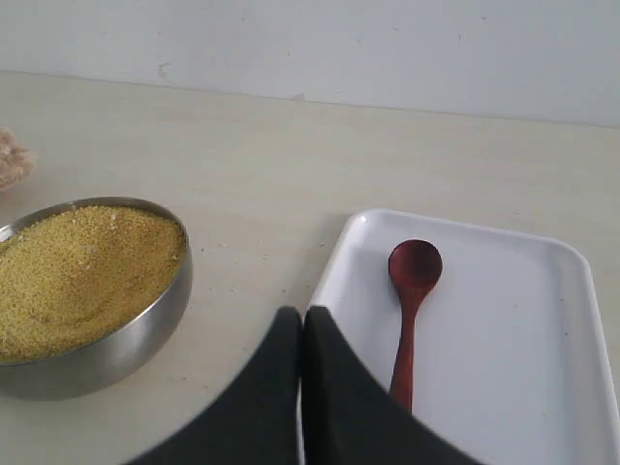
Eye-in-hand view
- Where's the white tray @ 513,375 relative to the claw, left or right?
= right
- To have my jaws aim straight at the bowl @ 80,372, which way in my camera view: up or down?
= down
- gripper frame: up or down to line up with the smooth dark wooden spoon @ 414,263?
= down
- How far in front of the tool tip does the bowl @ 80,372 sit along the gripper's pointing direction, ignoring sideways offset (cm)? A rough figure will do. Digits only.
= 11
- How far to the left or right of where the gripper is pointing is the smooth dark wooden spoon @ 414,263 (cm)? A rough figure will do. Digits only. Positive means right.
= 9
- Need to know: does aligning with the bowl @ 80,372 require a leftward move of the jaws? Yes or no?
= Yes.
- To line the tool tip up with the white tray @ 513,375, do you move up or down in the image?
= down
